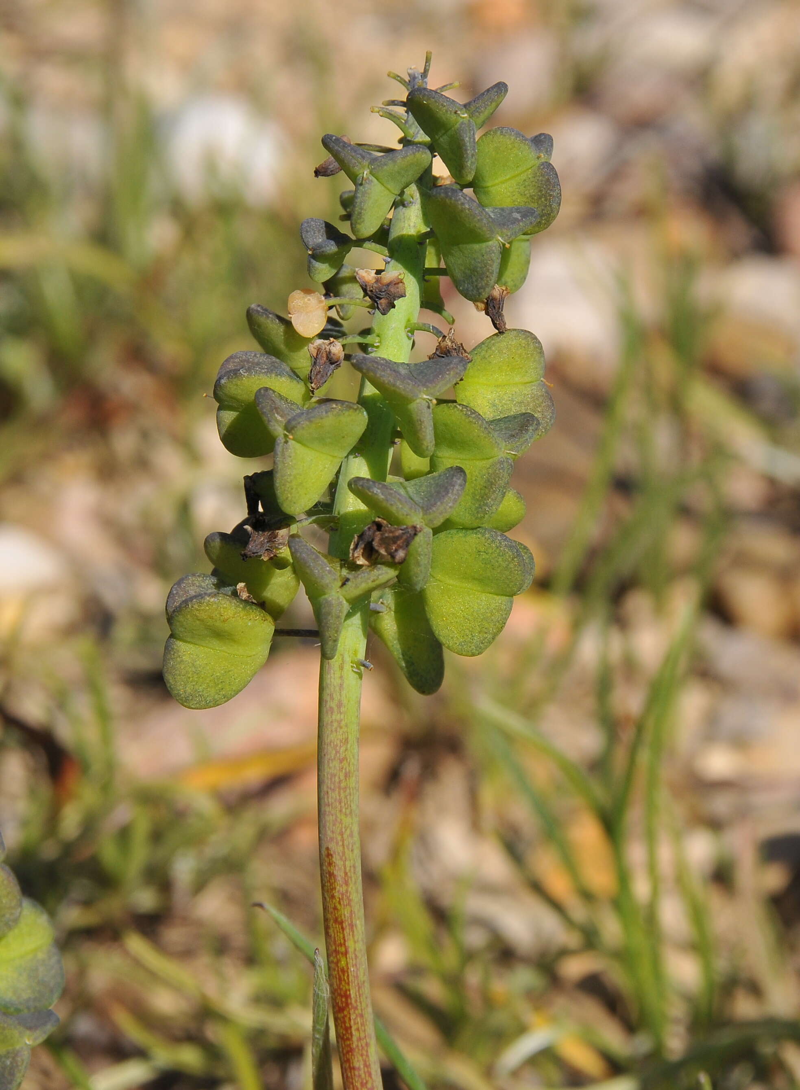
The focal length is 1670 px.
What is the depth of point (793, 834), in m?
0.264
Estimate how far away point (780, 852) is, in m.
0.262
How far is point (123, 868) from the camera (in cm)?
23.6
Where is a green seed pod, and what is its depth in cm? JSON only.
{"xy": [212, 642], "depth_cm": 12.4}
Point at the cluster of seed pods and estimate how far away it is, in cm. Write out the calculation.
Pixel: (400, 418)
Edge pixels: (230, 697), (491, 86)
Size in pixels = √((491 - 230)² + (697 - 86)²) = 664 px
Real size ≈ 5.0 cm
Distance from the camera = focal length × real size / size in pixels = 1670 × 5.0 / 664 = 12.6 cm
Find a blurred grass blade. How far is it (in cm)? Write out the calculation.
Pixel: (546, 751)
Edge pixels: (484, 697), (606, 810)
Size in pixels = √((606 - 484)² + (810 - 697)²) = 166 px
Real size ≈ 2.0 cm
Distance from the camera = focal length × real size / size in pixels = 1670 × 2.0 / 166 = 20.1 cm
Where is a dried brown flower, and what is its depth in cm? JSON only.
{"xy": [382, 543], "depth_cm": 11.8}
